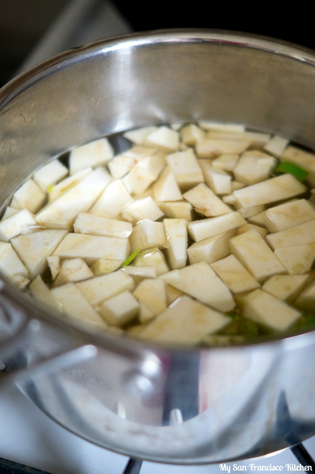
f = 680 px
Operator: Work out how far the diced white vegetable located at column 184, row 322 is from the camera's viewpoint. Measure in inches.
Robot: It's roughly 13.4 inches from the lens.
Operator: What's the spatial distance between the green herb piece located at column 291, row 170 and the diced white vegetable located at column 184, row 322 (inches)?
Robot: Looks like 6.2 inches.
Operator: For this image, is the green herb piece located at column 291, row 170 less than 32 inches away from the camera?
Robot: Yes.
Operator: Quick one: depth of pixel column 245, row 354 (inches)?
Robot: Roughly 10.8 inches.
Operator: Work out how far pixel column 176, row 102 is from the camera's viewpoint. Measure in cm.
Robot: I'd estimate 47.5 centimeters.
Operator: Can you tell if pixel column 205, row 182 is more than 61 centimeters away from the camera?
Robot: No.
